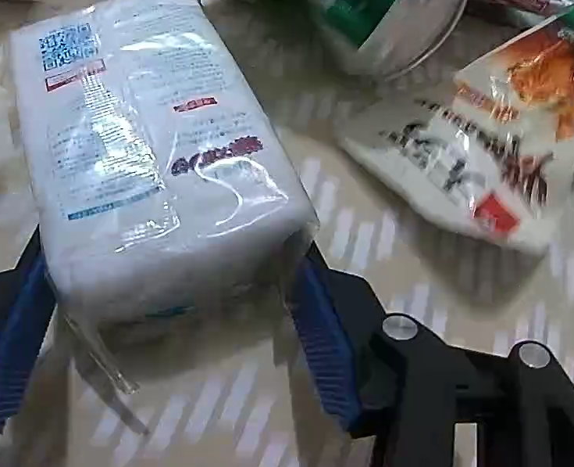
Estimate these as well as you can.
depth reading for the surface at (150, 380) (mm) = 120
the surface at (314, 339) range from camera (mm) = 101
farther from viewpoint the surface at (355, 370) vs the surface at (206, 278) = surface at (206, 278)
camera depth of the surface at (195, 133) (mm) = 108
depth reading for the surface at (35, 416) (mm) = 110
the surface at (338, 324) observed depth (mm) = 91
